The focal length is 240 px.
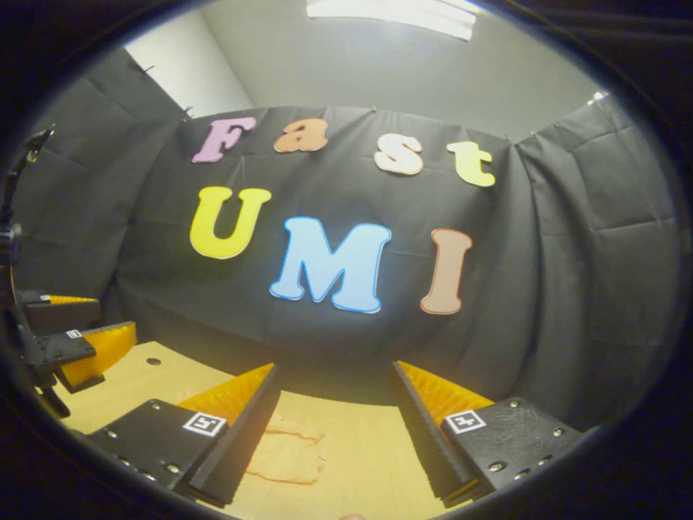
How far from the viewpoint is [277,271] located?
27.25 inches

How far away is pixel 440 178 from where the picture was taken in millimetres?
776

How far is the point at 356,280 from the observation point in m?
0.67

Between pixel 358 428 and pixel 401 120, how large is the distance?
53.60 inches

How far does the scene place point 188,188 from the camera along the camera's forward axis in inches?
30.89

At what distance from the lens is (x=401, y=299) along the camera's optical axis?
2.143 ft

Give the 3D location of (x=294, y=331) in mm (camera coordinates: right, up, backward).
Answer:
(-153, -237, -636)

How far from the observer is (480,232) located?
0.70 metres

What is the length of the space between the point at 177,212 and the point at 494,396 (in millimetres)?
1469

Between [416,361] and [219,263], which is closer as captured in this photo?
[416,361]

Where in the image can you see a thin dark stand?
[9,239]

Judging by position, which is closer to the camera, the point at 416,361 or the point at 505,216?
the point at 416,361

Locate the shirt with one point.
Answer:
[288,455]

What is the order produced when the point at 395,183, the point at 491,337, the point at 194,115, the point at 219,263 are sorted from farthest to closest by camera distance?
the point at 194,115 → the point at 395,183 → the point at 219,263 → the point at 491,337

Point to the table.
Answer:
[364, 462]

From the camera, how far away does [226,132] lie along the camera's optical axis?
0.89 m

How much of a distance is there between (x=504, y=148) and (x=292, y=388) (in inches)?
58.41

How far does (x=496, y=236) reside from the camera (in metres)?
0.69

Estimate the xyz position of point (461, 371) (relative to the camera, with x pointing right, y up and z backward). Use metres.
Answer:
(0.377, -0.402, -0.593)

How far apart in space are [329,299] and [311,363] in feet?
0.75
